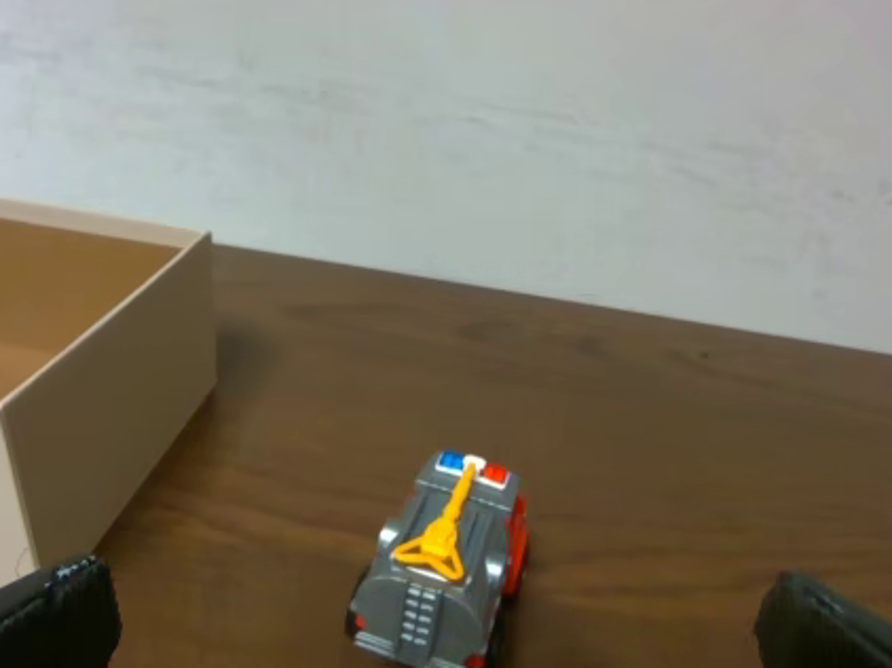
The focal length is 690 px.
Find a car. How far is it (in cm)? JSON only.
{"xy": [440, 582], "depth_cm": 23.8}
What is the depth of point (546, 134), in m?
0.54
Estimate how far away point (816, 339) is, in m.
0.60
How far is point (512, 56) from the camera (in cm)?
51.1
